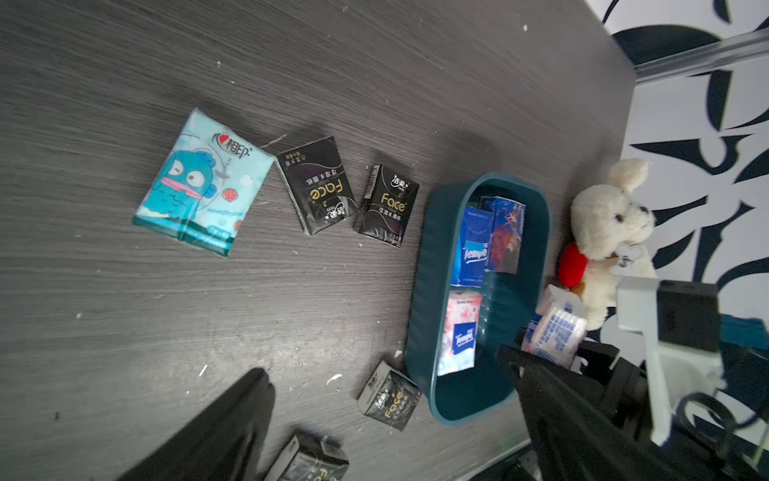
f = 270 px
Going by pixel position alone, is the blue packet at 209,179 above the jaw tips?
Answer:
yes
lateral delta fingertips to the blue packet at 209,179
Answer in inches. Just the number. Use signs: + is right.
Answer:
-4.5
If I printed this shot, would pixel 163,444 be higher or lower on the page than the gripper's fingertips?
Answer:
lower
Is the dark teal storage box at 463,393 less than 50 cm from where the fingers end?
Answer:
yes
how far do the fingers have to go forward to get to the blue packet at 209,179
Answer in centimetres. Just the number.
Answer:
10.2
